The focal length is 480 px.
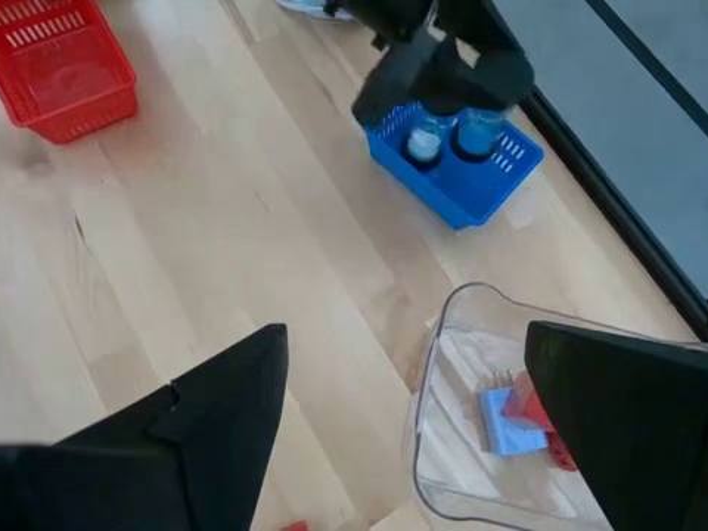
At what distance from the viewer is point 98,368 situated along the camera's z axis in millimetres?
426

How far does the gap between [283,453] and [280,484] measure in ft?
0.08

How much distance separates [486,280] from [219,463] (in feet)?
1.45

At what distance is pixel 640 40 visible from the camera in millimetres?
1715

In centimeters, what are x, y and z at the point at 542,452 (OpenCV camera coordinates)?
(17.4, 17.3, 43.7)

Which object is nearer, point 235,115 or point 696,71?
point 235,115

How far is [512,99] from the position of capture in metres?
0.35

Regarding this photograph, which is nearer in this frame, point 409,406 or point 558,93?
point 409,406

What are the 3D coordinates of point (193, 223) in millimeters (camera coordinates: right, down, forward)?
(-157, -41, 474)

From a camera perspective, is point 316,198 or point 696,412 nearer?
point 696,412

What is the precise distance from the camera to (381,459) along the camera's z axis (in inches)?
16.68

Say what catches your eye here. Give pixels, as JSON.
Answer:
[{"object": "clear tub", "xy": [488, 398]}]

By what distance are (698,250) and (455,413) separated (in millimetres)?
1445

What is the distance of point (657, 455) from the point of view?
0.07 meters

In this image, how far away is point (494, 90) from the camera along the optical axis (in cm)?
34.2

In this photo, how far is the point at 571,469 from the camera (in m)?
0.41

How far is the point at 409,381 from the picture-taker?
1.465 feet

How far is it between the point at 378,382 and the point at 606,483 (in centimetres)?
37.3
